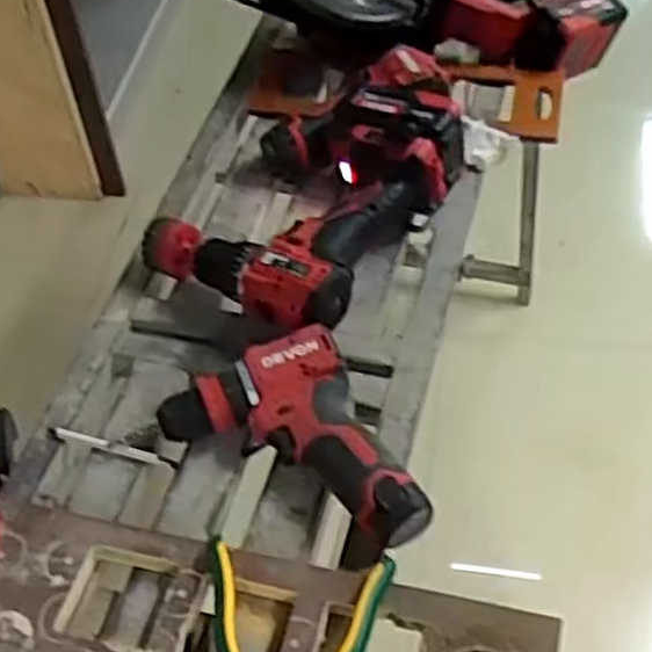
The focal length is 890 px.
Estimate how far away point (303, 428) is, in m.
0.65
